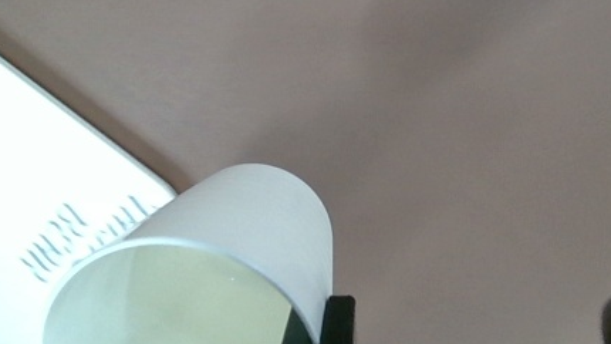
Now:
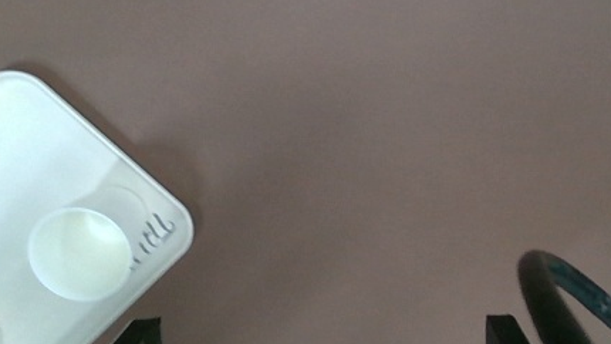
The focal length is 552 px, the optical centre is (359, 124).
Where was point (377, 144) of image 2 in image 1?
[446, 85]
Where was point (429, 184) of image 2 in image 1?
[532, 144]
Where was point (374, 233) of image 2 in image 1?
[446, 220]
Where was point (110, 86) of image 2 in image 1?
[34, 14]
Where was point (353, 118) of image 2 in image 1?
[406, 46]
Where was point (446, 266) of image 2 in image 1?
[558, 265]
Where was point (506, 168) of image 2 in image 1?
out of view
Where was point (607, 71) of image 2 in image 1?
out of view
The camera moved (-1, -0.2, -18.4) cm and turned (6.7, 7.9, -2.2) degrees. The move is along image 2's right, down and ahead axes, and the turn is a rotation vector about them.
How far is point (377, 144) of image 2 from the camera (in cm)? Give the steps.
Same point in image 1: (446, 85)
Lens distortion: small
With the camera's turn undone = (446, 85) rotated by (-6.7, -7.9, 2.2) degrees = (369, 152)
Parallax in x = 369 − 377 = -8 px, too small to triangulate
Depth ≈ 50.6 cm
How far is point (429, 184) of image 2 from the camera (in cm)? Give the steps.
Same point in image 1: (532, 144)
Lens distortion: small
With the camera's turn undone = (532, 144) rotated by (-6.7, -7.9, 2.2) degrees = (451, 213)
Parallax in y = 213 − 184 = 29 px
Pixels from centre = 213 − 124 = 89 px
Depth = (focal length × move down − pixels from centre × move ahead) ÷ parallax = (552 × (-0.2) − 89 × (-18.4)) ÷ 29 = (-110.4 − (-1637.6)) ÷ 29 = 1527.2 ÷ 29 = 52.7 cm
